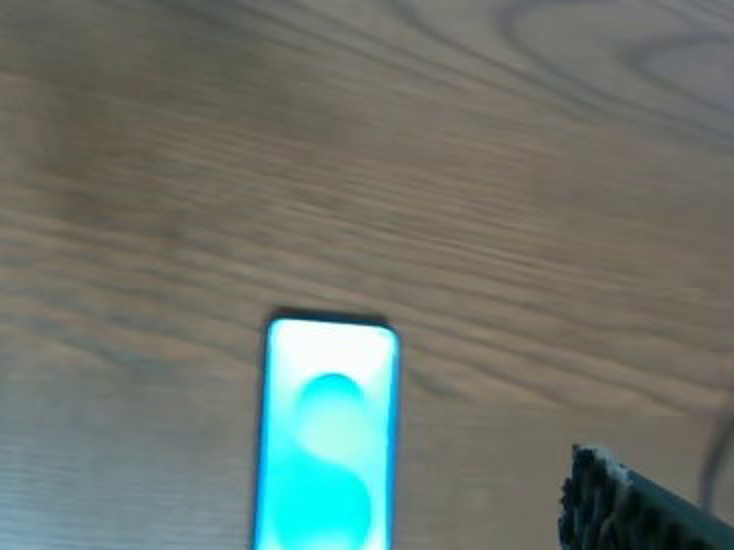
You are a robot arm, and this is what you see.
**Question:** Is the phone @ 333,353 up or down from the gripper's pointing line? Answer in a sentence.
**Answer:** It's down in the gripper's frame.

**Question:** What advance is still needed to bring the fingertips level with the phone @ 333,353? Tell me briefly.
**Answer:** Something like 22.3 centimetres.

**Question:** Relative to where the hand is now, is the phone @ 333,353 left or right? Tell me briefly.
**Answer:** Right, I think.

